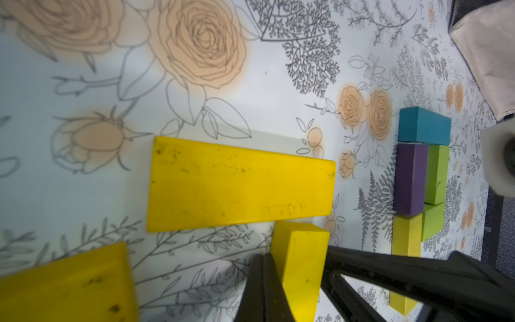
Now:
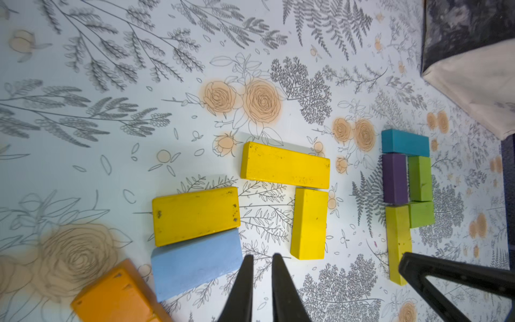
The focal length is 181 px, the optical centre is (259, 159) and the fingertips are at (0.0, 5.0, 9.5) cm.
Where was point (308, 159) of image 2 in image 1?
[298, 166]
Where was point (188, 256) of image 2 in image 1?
out of view
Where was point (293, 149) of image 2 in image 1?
[269, 149]
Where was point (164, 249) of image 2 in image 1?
out of view
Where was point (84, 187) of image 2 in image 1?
out of view
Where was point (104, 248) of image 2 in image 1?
out of view
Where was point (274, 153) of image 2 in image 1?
[227, 161]
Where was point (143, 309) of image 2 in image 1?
out of view
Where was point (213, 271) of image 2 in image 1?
out of view
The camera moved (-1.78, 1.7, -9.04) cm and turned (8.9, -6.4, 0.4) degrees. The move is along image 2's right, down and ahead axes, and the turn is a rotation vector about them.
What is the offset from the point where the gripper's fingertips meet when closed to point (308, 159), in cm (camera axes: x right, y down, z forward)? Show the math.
Same point in image 1: (298, 166)
Lens distortion: small
Without the rotation = (298, 166) rotated by (-8.9, 6.4, -0.4) degrees = (321, 195)
Parallax in y = 195 - 159 = 36 px
Pixels from centre = 195 - 159 = 36 px
Depth = (focal length * move down - pixels from centre * move ahead) / parallax = (181 * 1.7 - 36 * (-9.04)) / 36 = (307.7 - (-325.44)) / 36 = 633.14 / 36 = 17.6 cm
Right of the camera = (x - centre x) * depth / focal length = (308 - 259) * 17.6 / 181 = 4.8 cm
Down from the camera = (y - centre y) * depth / focal length = (159 - 159) * 17.6 / 181 = 0.0 cm
Offset = (right, down, depth) - fingertips = (4.8, 0.0, 17.6) - (0.0, 5.0, 9.5) = (4.8, -5.0, 8.1) cm
Between the fingers? no
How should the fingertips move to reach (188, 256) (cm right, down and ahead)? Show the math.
Same point in image 1: out of view, so can't triangulate
Depth by eye ~ 12.7 cm
Right of the camera ~ -5.0 cm
Down from the camera ~ 6.4 cm
Offset = (right, down, depth) - fingertips = (-5.0, 6.4, 12.7) - (0.0, 5.0, 9.5) = (-5.0, 1.4, 3.2) cm
Between the fingers? no
